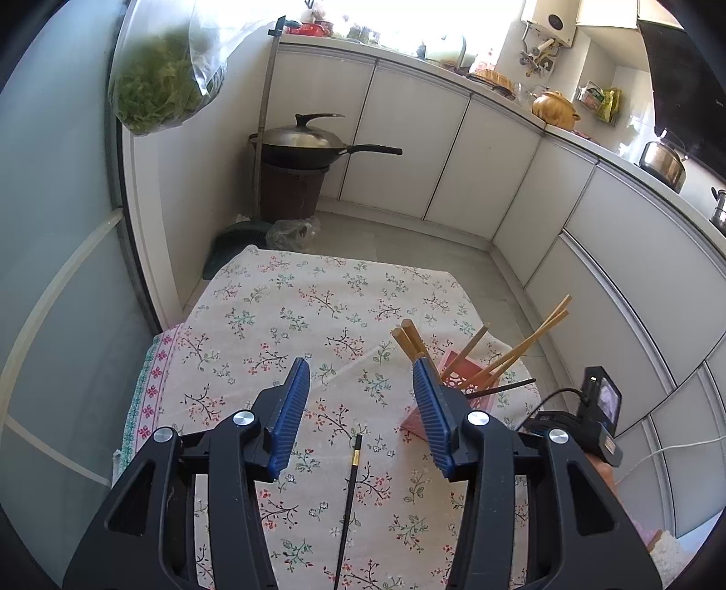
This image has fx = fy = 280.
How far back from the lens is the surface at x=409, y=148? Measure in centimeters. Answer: approximately 102.7 cm
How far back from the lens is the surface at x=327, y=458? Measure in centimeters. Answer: approximately 27.7 cm
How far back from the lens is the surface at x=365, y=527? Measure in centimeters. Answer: approximately 22.3 cm
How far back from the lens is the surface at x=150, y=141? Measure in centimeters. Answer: approximately 22.4 cm
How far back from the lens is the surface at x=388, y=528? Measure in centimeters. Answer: approximately 22.7 cm
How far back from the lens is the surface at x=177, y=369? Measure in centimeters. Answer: approximately 29.6 cm
